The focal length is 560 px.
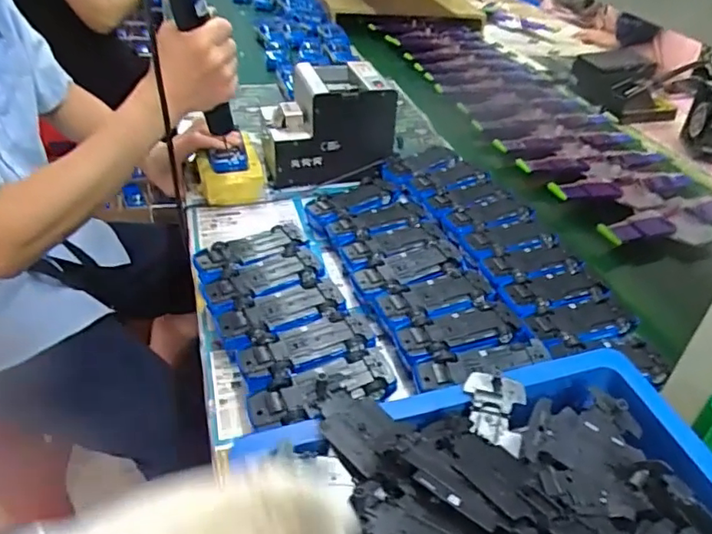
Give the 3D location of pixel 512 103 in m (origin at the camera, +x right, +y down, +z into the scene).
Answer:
(0.334, -0.348, 1.173)

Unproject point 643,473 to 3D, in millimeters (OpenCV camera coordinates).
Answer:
(179, 129, 338)

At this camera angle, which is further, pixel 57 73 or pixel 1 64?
pixel 57 73

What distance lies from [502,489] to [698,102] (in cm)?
100.0

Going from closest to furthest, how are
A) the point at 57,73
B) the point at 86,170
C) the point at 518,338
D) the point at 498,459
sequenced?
the point at 498,459 → the point at 518,338 → the point at 86,170 → the point at 57,73

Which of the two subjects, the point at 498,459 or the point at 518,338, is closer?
the point at 498,459

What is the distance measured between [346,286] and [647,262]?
1.447 feet

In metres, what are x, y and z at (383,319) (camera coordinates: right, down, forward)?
(0.029, 0.055, 0.589)

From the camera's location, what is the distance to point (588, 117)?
1.059 m

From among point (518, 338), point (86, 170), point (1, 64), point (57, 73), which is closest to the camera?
point (518, 338)

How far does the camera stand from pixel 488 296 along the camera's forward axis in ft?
2.002

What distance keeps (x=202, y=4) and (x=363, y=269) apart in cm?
35.5

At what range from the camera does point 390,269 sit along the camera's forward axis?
641 mm

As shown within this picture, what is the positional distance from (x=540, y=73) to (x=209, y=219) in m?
0.946

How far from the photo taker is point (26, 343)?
808 mm

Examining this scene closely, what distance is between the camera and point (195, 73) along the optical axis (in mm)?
685

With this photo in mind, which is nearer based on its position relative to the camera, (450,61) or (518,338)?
(518,338)

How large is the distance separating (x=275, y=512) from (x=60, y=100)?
965 millimetres

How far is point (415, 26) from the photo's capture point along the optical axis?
1.570 metres

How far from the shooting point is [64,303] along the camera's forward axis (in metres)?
0.887

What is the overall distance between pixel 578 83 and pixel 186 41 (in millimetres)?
927

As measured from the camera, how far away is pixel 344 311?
23.12 inches

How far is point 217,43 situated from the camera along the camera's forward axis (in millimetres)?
695
